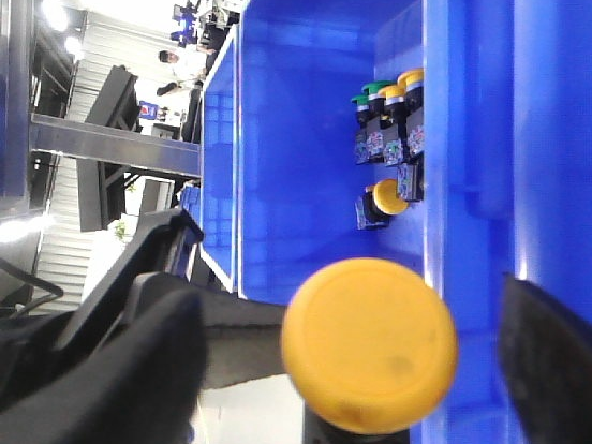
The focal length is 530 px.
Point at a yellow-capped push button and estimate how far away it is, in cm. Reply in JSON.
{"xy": [370, 341], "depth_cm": 10.9}
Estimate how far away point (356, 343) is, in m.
0.109
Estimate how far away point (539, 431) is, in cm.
9.8
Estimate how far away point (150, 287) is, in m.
0.172
